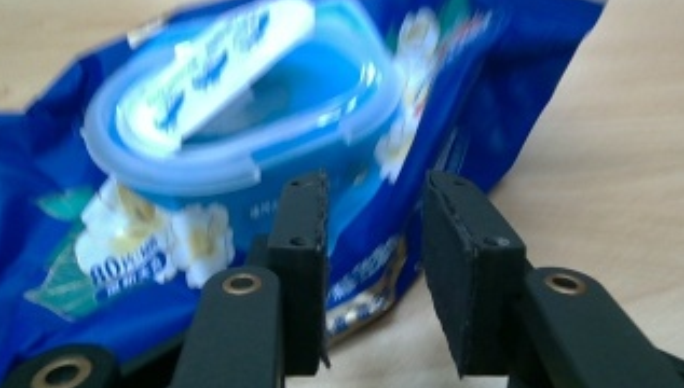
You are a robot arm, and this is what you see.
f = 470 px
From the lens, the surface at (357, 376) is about 0.13 meters away.
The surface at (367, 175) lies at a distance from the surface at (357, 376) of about 0.06 meters.
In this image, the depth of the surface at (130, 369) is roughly 0.06 meters.
